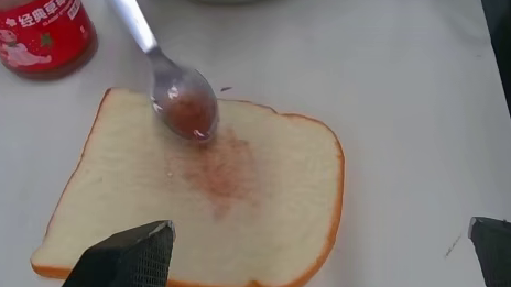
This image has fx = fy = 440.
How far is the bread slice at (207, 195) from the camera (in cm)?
22.4
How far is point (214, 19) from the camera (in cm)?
29.0
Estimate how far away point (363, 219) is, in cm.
21.7
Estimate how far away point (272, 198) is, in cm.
21.0
